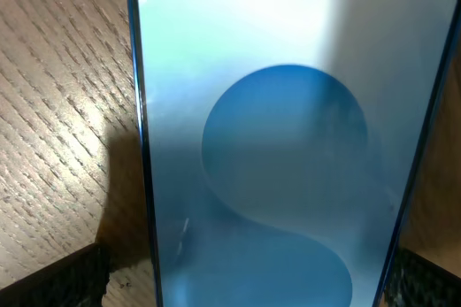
fingertip-to-phone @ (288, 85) lateral offset = Right 0.011 m.
up/down move to align with the phone (tool frame) = Up 0.056 m.
the phone along-axis offset from the jaw tips = 0.006 m.
